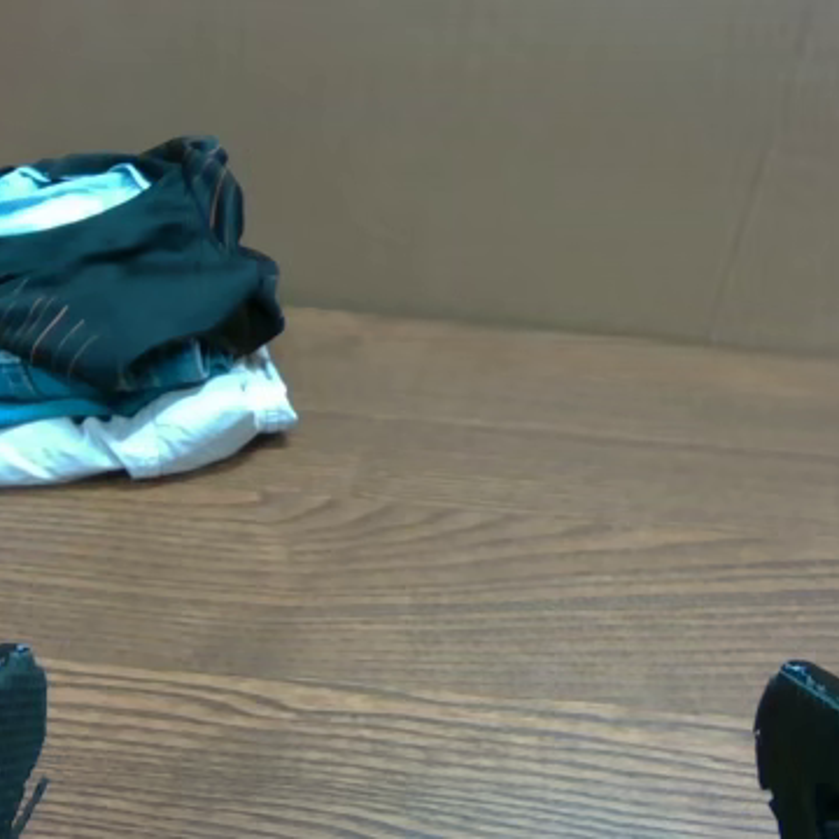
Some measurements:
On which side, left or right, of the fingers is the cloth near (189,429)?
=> left
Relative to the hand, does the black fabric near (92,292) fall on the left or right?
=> left
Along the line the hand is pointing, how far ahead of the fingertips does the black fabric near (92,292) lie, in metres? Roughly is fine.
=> 0.30 m
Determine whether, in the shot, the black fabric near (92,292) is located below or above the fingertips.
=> above
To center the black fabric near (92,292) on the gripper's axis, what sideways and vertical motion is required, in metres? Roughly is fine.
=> 0.16 m left, 0.04 m down
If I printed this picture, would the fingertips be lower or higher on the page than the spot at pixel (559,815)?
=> higher
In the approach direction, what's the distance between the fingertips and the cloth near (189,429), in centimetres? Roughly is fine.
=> 28 cm
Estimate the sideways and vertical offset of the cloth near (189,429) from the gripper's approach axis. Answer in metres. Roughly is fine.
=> 0.11 m left, 0.10 m down
